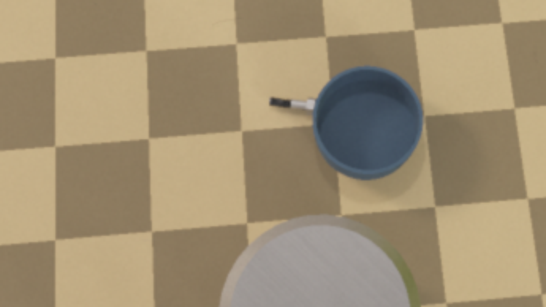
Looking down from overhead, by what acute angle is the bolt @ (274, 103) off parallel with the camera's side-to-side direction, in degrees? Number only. 8
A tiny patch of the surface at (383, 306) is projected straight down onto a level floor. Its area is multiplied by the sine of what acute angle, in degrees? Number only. 90
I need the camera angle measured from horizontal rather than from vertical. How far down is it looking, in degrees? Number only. 78
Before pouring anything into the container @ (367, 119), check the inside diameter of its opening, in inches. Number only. 2
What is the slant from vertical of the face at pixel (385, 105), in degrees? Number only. 90
